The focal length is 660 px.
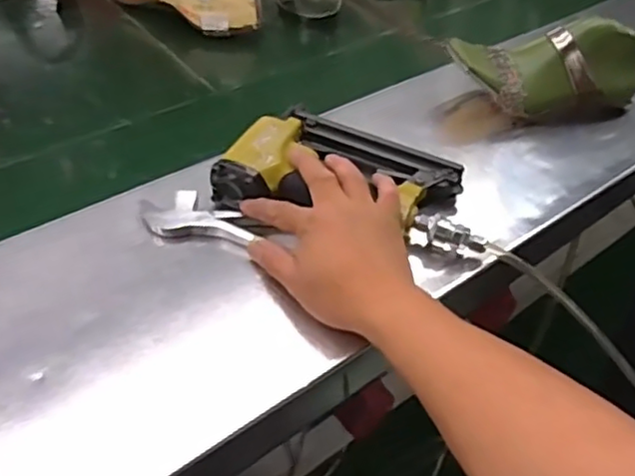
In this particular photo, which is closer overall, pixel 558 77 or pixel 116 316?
pixel 116 316

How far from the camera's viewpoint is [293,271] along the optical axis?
0.501m

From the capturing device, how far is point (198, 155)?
2.328 feet

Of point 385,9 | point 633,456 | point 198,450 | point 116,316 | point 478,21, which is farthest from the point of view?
point 478,21

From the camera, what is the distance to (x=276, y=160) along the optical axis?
56.6 centimetres

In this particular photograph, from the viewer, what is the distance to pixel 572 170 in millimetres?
657

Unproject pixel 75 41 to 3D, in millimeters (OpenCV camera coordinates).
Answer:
(-326, -268, 889)

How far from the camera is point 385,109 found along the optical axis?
71.7cm

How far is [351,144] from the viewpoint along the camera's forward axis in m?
0.622

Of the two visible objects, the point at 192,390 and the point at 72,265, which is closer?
the point at 192,390

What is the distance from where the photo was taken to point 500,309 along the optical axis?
876mm

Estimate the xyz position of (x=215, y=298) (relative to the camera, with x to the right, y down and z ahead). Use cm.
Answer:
(-7.6, 4.4, 51.1)

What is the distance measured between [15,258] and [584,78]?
0.572 meters

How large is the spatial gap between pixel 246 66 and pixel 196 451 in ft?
1.940

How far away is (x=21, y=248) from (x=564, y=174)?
500 mm

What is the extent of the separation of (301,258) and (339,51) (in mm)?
499

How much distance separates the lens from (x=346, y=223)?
50.3cm

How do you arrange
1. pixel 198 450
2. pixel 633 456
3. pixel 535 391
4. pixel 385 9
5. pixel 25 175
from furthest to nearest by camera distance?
1. pixel 385 9
2. pixel 25 175
3. pixel 198 450
4. pixel 535 391
5. pixel 633 456

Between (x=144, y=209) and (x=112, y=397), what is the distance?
0.170 m

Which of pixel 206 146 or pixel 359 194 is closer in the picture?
pixel 359 194

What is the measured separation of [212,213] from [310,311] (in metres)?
0.131

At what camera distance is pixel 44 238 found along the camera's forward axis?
0.535 meters

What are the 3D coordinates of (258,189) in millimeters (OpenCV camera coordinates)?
(-49, -43, 558)
